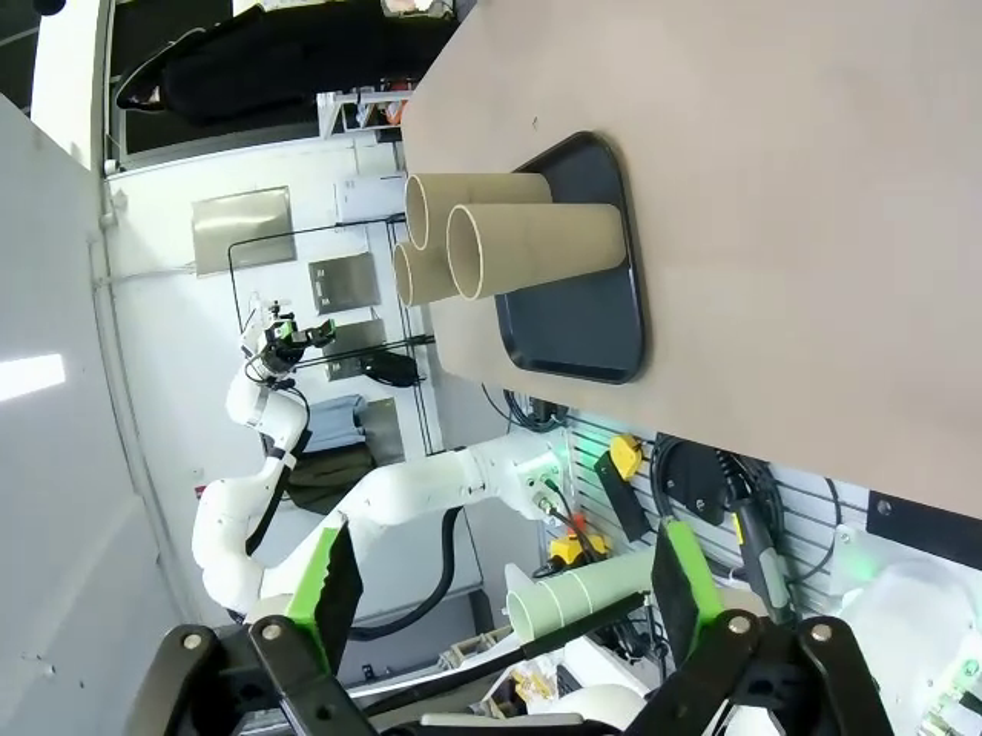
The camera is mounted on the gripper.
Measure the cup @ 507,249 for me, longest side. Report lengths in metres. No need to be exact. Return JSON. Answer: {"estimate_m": 0.17}
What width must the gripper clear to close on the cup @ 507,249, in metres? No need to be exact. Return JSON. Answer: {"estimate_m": 0.07}
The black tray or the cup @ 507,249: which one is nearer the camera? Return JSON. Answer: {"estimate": "cup"}
